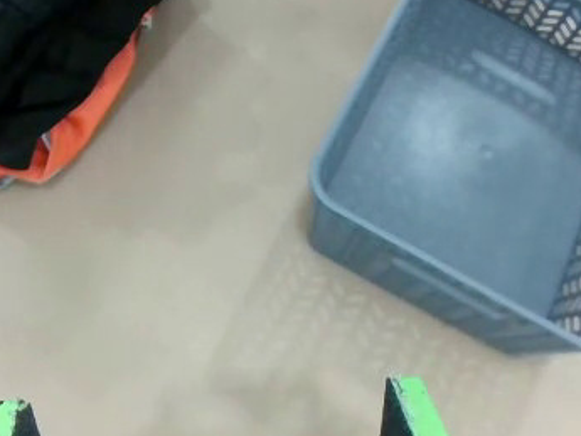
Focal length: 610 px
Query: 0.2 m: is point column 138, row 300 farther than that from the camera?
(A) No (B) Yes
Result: (B) Yes
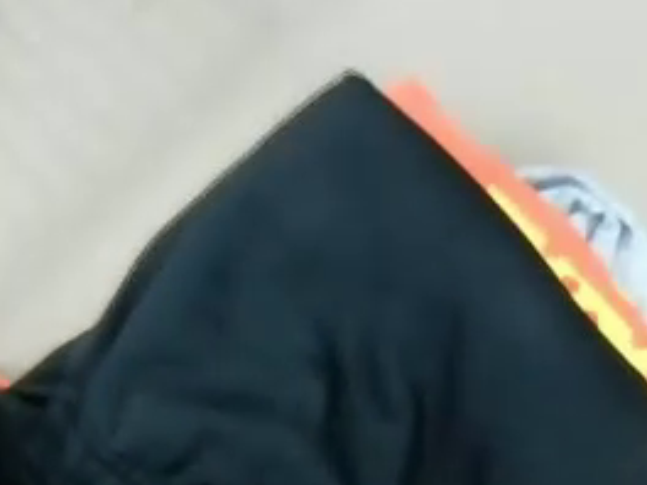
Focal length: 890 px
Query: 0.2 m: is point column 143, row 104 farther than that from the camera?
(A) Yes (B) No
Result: (A) Yes
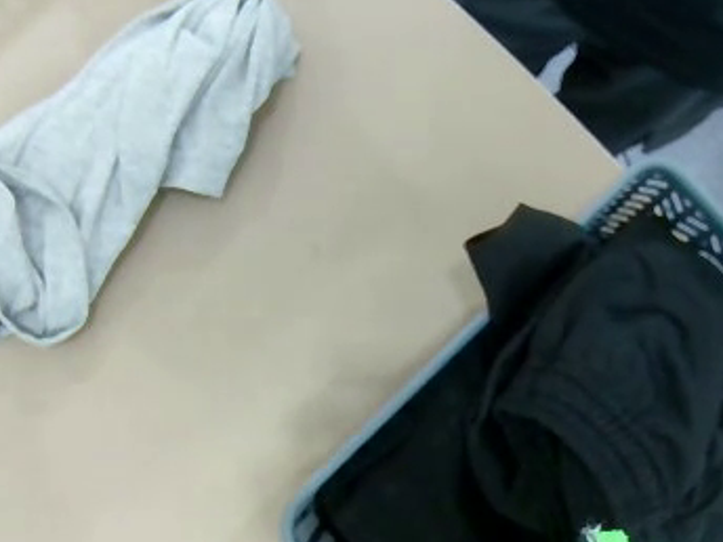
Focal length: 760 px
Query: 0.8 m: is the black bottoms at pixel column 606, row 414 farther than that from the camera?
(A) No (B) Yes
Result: (A) No
